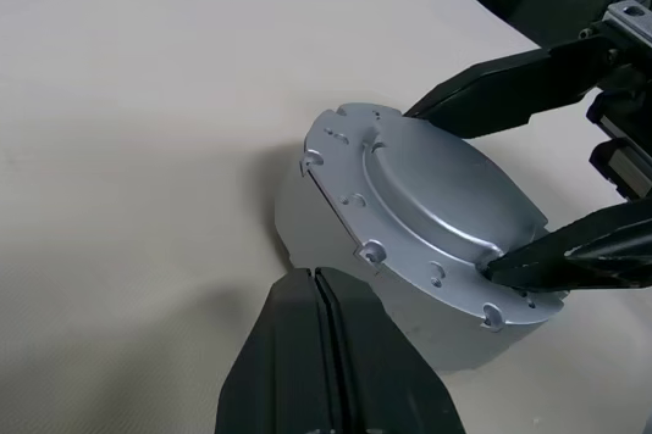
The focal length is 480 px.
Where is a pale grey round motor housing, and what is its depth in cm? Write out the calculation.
Location: (390, 201)
Endpoints: (304, 147), (542, 322)
Span in the image = √((542 − 304)² + (322 − 147)²) = 295 px
True span ≈ 8.3 cm
Distance = focal length × true span / span in the image = 480 × 8.3 / 295 = 13.5 cm
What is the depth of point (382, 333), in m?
0.069
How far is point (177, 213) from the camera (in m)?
0.158
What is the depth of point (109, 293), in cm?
13.0
